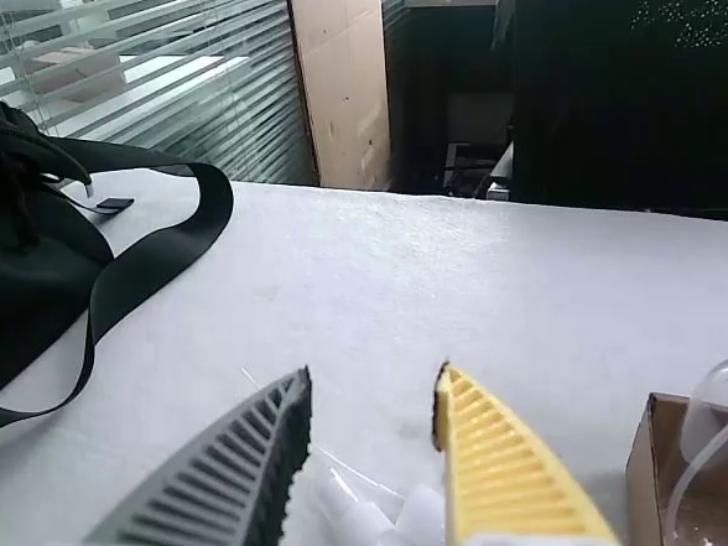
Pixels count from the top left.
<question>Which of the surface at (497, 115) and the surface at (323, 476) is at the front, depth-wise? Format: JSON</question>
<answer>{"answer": "surface at (323, 476)"}</answer>
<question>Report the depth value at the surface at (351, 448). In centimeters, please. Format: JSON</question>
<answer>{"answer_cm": 28.4}</answer>
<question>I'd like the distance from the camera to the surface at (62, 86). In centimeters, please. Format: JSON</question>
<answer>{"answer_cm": 59.6}</answer>
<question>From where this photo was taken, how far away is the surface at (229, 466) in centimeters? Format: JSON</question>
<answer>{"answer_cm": 9.3}</answer>
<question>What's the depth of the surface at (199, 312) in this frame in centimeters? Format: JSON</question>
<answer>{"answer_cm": 38.6}</answer>
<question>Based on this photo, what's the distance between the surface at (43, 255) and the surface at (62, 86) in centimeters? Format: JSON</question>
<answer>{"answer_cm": 30.7}</answer>
